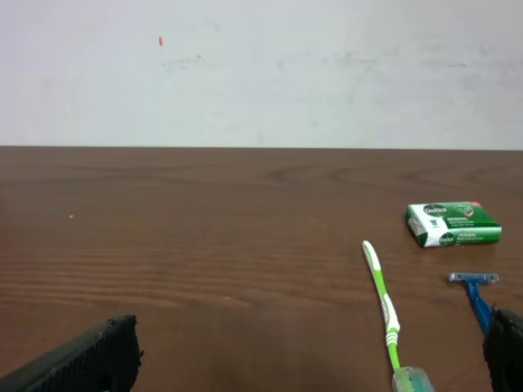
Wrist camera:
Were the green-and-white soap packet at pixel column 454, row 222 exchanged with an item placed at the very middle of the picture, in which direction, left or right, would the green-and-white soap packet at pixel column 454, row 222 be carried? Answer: left
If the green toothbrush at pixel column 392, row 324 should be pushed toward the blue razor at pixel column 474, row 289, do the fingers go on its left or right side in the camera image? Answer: left
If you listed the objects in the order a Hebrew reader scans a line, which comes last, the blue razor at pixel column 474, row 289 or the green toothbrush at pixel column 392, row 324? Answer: the green toothbrush
